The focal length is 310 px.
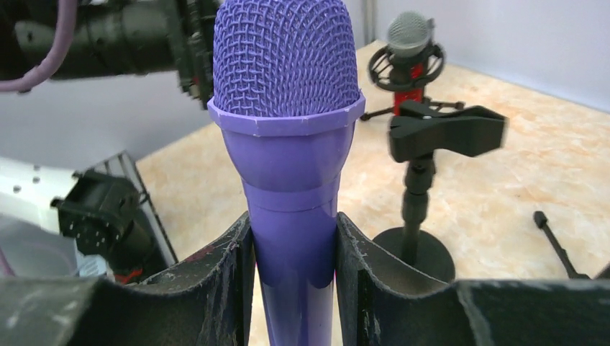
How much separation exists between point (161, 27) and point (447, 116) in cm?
22.2

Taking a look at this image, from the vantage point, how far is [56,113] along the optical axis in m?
0.576

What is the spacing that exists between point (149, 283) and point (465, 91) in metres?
0.704

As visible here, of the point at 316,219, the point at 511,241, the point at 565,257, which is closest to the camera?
the point at 316,219

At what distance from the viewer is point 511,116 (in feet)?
1.835

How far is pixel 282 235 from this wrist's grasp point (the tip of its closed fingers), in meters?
0.040

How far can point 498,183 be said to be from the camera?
46.1cm

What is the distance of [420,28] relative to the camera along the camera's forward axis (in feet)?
1.195

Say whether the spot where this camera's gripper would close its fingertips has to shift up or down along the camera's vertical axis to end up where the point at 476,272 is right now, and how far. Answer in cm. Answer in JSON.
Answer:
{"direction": "down", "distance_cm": 9.7}

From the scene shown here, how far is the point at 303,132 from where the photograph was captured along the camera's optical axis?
8.6 cm

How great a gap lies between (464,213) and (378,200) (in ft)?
0.396

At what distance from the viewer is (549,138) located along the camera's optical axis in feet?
1.668

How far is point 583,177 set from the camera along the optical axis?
44.2 centimetres

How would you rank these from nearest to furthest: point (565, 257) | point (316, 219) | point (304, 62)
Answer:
point (304, 62) → point (316, 219) → point (565, 257)

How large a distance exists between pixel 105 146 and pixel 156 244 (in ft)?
1.030

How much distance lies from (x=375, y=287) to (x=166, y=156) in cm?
66.6

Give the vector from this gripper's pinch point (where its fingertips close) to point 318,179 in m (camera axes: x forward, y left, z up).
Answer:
(-0.051, -0.008, 0.019)

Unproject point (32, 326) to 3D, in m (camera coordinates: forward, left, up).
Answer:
(0.031, 0.027, -0.015)

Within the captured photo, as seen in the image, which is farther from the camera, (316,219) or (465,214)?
(465,214)

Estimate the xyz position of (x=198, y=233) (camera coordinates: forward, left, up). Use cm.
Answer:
(48.9, 16.8, -9.2)

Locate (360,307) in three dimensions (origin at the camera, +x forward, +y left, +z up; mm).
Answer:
(81, -15, -35)

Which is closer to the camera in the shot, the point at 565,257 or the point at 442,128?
the point at 442,128

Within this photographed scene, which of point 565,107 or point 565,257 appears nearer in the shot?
point 565,257

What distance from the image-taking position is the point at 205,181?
1.889 feet

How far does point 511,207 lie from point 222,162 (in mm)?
487

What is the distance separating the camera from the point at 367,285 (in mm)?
74

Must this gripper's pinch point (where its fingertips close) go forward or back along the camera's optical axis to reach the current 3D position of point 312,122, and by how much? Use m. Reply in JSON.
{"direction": "back", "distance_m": 0.064}
